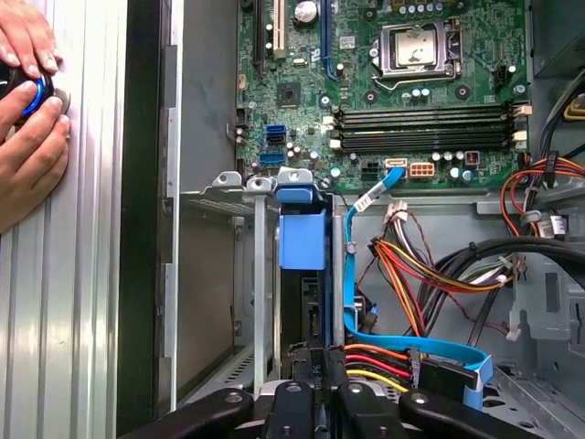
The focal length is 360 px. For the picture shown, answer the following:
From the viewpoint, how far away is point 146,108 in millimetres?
174

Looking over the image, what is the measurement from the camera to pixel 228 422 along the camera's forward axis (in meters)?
0.10

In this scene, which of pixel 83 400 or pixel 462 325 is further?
pixel 83 400

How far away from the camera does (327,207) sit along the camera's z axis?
18.3cm

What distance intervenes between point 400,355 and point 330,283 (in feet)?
0.16

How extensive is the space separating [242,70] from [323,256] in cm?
23.6

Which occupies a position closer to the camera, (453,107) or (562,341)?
(562,341)

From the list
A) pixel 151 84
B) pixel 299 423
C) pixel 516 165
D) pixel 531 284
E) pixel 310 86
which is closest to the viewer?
pixel 299 423

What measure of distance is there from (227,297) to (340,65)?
0.743 feet

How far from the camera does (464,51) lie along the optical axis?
0.30 meters

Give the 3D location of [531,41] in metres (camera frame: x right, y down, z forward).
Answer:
(0.201, -0.153, 0.300)

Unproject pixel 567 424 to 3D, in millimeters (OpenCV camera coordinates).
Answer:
(150, 110, 196)

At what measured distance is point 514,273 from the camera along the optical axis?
25.0 centimetres

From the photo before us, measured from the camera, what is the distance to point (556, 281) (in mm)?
243

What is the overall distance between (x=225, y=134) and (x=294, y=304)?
186mm

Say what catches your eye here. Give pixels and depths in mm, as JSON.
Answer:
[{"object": "motherboard", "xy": [384, 91], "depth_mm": 312}, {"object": "disk", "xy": [302, 306], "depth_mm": 177}]

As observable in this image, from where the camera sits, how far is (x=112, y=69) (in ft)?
1.25

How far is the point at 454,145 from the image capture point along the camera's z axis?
0.967 ft
